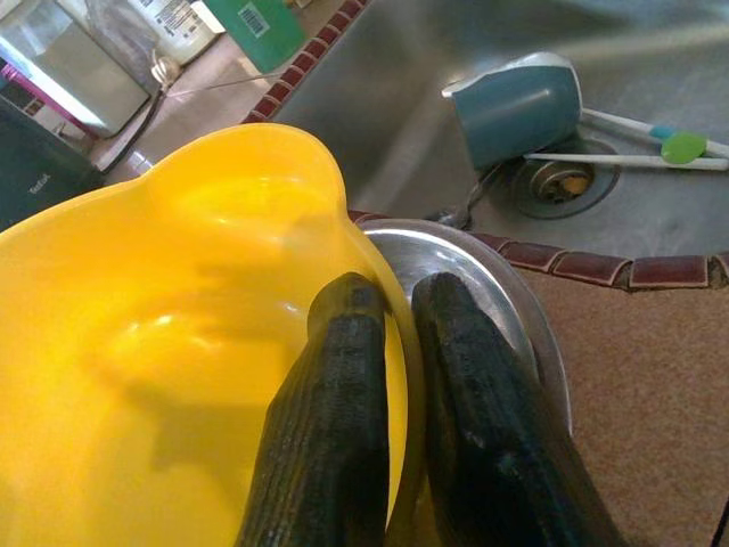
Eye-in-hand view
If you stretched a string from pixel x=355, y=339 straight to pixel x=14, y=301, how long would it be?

around 0.115 m

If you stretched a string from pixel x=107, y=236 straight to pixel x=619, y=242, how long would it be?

around 0.330 m

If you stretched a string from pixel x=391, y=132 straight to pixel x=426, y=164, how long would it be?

around 0.053 m

